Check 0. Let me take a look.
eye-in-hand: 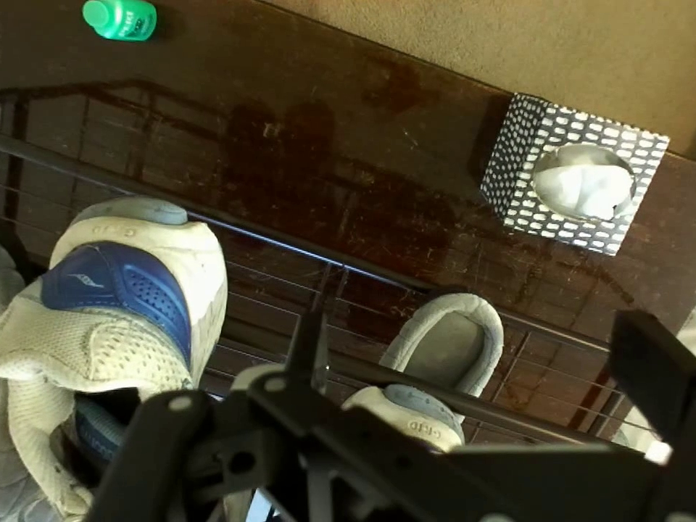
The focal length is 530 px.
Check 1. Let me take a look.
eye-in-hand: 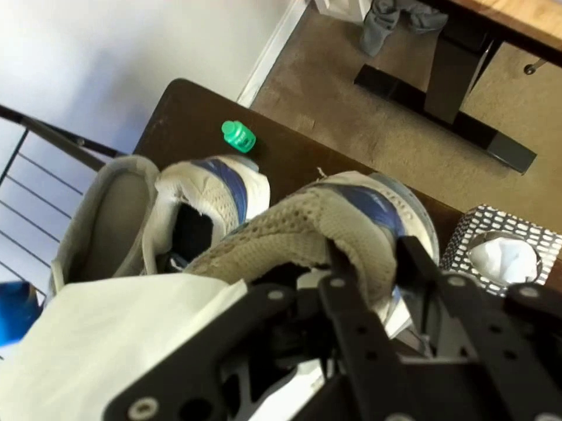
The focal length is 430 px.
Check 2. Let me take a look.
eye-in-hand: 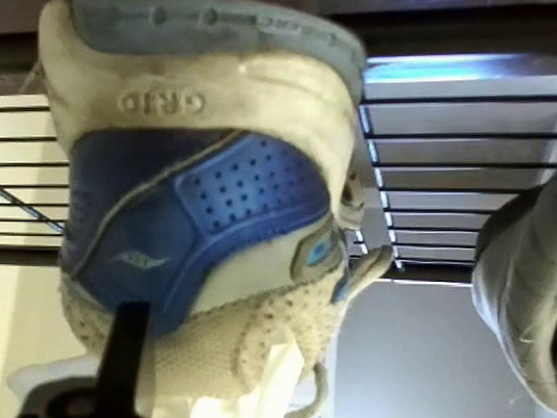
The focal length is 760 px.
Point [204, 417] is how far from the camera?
18.8 cm
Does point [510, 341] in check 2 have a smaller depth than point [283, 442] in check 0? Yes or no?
no
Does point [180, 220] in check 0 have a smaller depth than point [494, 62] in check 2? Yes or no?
no
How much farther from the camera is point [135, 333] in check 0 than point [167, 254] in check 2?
5.5 cm
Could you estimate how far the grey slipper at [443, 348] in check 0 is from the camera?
48.0 cm
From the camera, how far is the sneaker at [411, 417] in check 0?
30.4 cm
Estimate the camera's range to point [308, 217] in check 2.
18.7 cm
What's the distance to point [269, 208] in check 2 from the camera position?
17.6 cm
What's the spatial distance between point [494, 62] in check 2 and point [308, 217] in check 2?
7.9 cm
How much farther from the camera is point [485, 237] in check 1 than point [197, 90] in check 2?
38.6 cm
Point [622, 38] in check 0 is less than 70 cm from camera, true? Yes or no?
no
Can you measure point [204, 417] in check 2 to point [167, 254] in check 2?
4.7 cm
